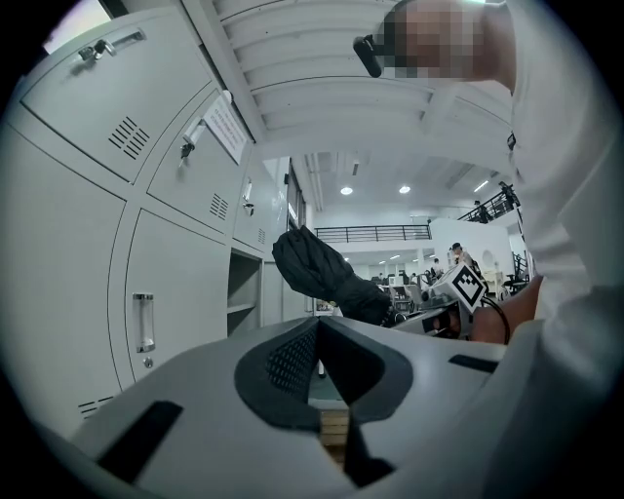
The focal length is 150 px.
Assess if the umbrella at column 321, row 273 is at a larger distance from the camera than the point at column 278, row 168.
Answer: no
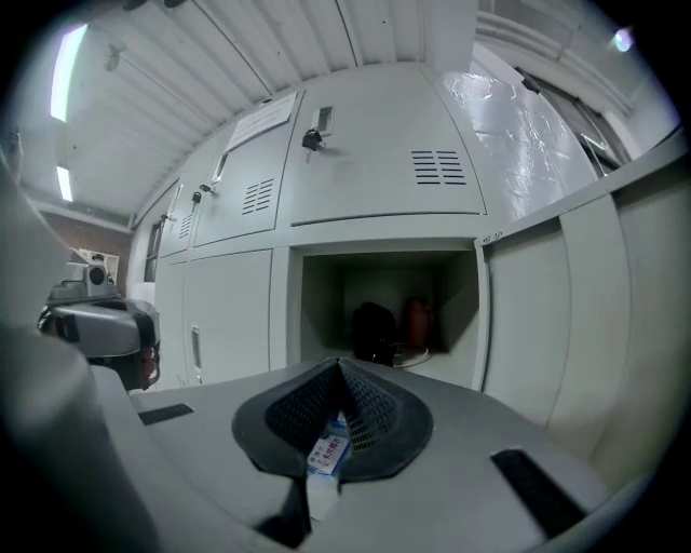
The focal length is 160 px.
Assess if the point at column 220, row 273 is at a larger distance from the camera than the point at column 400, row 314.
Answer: no
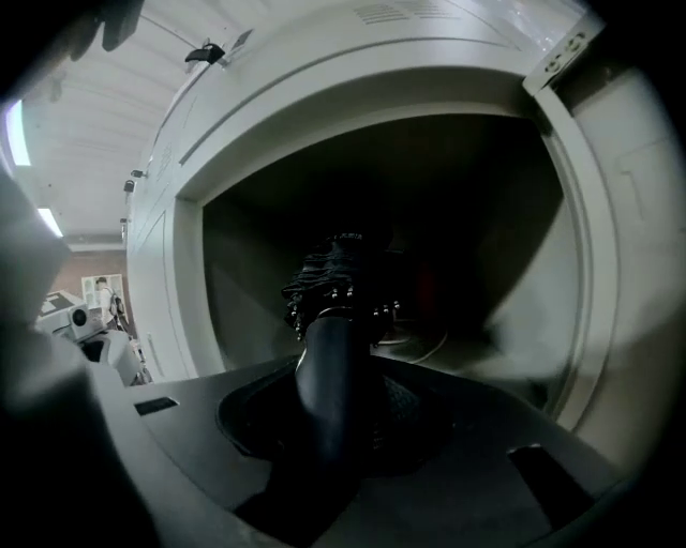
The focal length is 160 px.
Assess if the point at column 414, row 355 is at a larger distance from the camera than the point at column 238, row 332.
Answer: yes
